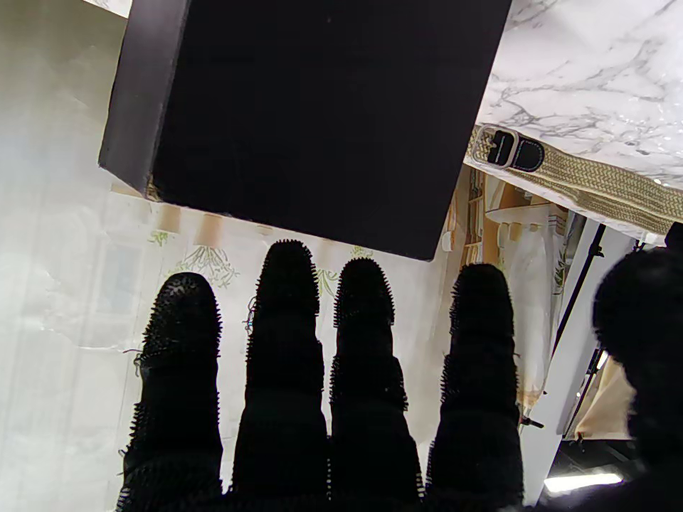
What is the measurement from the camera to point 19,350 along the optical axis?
19.19 inches

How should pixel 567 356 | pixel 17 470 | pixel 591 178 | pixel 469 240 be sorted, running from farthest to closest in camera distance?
pixel 567 356 → pixel 469 240 → pixel 17 470 → pixel 591 178

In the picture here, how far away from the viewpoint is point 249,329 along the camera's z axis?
0.642 metres

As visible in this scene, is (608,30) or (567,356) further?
(567,356)

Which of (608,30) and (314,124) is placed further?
(608,30)

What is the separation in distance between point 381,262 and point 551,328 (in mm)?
922

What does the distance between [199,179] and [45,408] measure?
21.39 inches

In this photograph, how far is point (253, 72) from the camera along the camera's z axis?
5.23 inches

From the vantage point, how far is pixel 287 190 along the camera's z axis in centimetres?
15.1

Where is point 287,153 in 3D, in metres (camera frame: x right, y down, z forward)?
(-0.020, -0.038, 0.147)

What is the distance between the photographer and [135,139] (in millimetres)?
149

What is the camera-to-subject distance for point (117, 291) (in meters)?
0.538

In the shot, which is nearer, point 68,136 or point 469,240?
point 68,136

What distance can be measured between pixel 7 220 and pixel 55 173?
0.247 ft

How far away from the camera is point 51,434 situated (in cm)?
50.9

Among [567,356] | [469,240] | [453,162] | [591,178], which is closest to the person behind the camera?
[453,162]

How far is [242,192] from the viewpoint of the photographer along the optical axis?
14.2 cm

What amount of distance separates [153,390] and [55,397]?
1.791 feet

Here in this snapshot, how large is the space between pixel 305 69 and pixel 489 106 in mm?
271

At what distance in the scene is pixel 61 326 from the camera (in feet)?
1.665

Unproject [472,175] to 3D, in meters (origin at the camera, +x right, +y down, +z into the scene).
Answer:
(0.341, -0.209, 0.995)

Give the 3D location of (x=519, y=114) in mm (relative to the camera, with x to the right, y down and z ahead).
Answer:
(166, -131, 355)

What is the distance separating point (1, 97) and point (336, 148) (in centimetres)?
51.4
